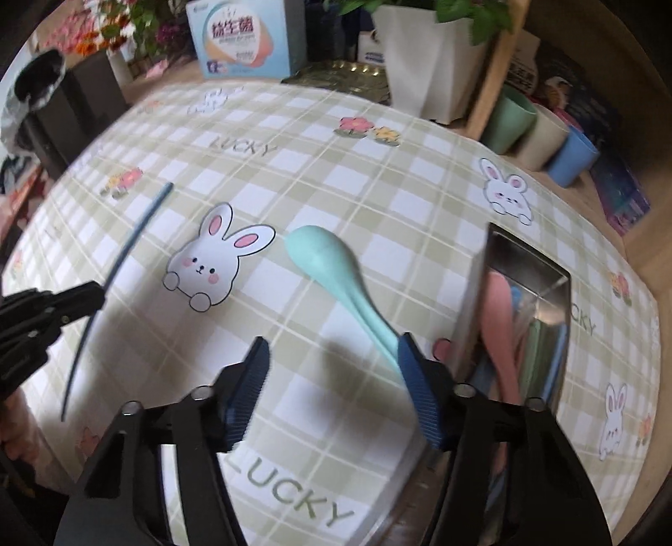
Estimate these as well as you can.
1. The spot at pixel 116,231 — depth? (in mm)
212
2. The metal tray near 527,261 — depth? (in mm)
167
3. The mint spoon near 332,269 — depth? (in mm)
178
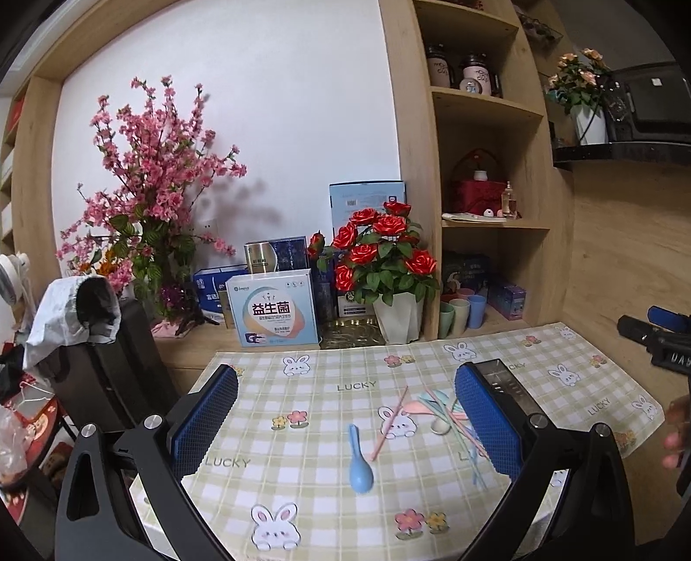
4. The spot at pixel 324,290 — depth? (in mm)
953
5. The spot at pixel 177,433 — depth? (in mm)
63
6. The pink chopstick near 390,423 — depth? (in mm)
475
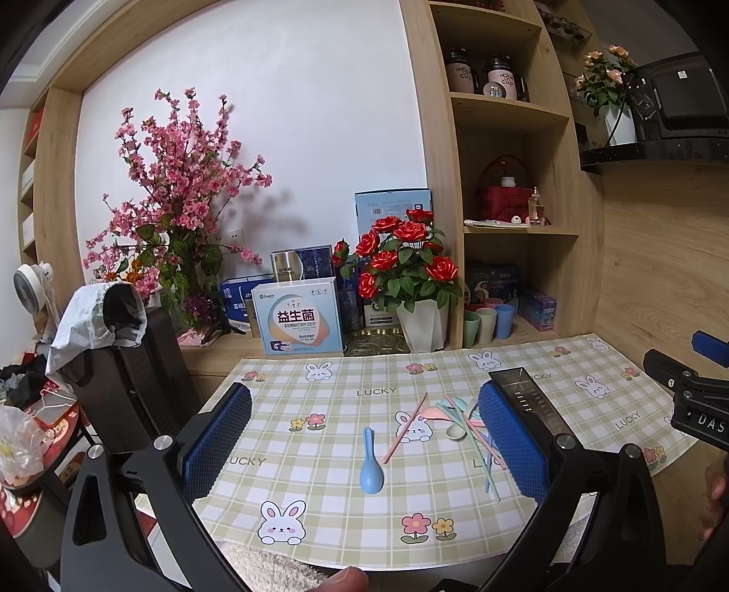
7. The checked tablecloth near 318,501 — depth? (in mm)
360
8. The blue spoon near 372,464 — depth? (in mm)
430
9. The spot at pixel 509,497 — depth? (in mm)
313
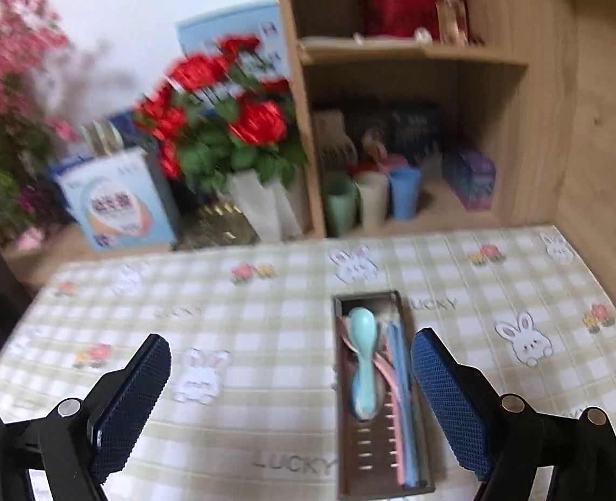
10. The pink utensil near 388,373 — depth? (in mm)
377
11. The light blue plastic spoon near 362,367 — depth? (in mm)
394
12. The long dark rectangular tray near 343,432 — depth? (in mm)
313
